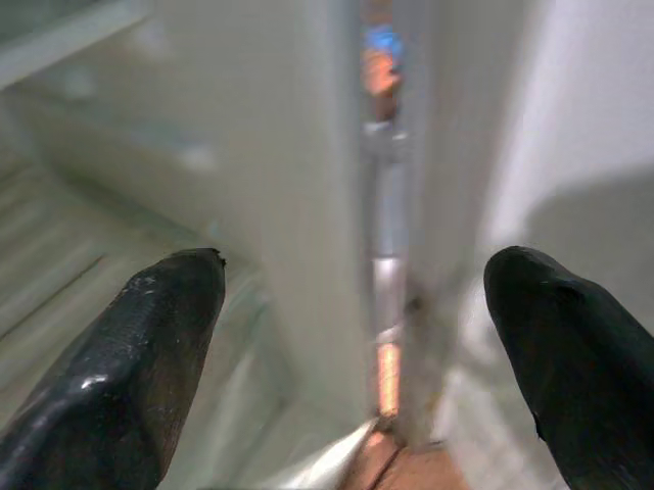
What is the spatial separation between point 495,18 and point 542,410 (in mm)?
101

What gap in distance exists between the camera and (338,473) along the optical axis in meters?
0.42

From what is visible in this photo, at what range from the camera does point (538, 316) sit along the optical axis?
0.08 metres

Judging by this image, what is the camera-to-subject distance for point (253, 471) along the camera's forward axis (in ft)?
1.37

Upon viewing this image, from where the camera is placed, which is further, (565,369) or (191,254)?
(191,254)

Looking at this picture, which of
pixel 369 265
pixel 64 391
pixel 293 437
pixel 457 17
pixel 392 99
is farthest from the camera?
pixel 293 437

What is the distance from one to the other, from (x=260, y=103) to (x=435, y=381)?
0.22 meters

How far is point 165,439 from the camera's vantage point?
0.07 metres

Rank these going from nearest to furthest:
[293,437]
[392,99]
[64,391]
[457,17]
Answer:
1. [64,391]
2. [457,17]
3. [392,99]
4. [293,437]

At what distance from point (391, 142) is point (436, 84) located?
0.03m

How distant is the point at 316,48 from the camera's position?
14.1cm

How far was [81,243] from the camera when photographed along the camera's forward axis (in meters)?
0.29

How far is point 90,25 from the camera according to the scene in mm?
157

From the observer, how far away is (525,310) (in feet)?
0.27

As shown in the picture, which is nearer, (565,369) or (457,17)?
(565,369)

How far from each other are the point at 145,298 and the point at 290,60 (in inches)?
4.46

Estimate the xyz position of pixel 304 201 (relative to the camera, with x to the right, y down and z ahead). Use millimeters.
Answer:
(-14, -22, 210)

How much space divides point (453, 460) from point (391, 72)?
0.45 metres

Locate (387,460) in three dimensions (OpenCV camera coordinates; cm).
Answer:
(6.4, 24.7, 47.2)

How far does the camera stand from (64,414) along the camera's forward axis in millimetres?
52

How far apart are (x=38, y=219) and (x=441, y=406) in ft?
1.15

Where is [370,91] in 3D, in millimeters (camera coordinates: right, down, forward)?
(14, -56, 149)
